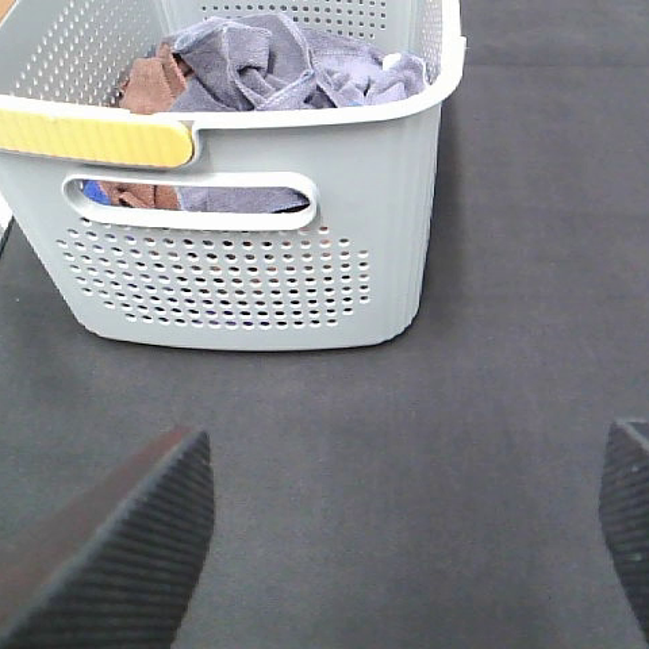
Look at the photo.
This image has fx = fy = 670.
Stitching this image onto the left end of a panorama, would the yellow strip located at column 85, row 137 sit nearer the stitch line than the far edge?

no

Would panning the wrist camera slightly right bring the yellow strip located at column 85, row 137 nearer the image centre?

no

